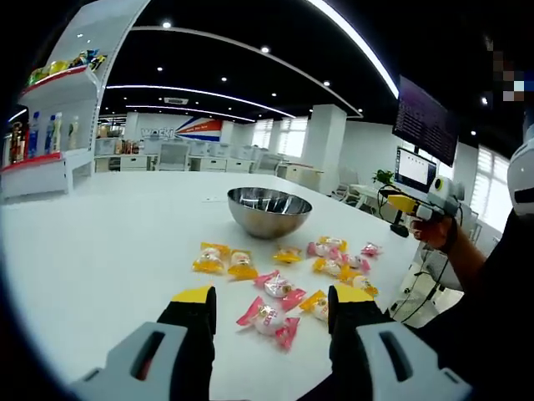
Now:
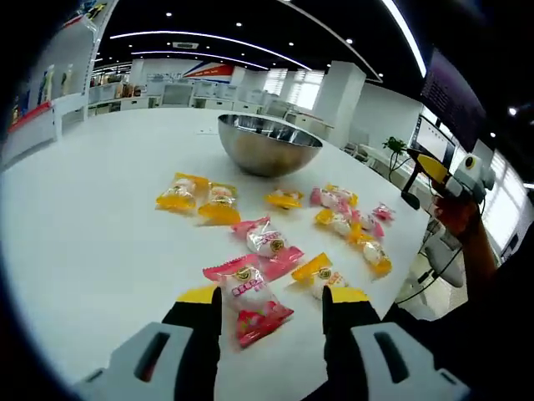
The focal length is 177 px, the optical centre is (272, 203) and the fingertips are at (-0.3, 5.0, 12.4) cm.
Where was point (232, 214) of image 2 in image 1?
[252, 271]
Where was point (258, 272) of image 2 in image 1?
[275, 307]
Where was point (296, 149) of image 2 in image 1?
[292, 218]
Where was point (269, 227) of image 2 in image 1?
[280, 277]
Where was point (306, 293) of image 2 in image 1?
[310, 317]
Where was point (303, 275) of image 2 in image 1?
[307, 305]
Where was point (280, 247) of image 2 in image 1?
[289, 290]
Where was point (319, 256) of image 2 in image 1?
[317, 292]
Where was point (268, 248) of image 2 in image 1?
[281, 291]
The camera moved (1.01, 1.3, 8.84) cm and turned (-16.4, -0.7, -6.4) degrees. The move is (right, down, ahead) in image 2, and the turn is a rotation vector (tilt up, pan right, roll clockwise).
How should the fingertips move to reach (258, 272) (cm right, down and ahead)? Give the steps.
Same point in image 1: (275, 307)
Lens distortion: too large to triangulate
Depth by eye ≈ 13.7 cm
Right of the camera ≈ -1.2 cm
Down from the camera ≈ 5.7 cm
From the fingertips = (right, down, depth) - fingertips = (-1.2, 5.7, 13.7) - (-0.3, 5.0, 12.4) = (-0.9, 0.7, 1.3) cm
Between the fingers? maybe
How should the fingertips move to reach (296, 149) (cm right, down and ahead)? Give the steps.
Same point in image 1: (292, 218)
Lens distortion: too large to triangulate
Depth by eye ≈ 24.1 cm
Right of the camera ≈ 3.5 cm
Down from the camera ≈ -7.6 cm
From the fingertips = (right, down, depth) - fingertips = (3.5, -7.6, 24.1) - (-0.3, 5.0, 12.4) = (3.8, -12.6, 11.7) cm
Between the fingers? no
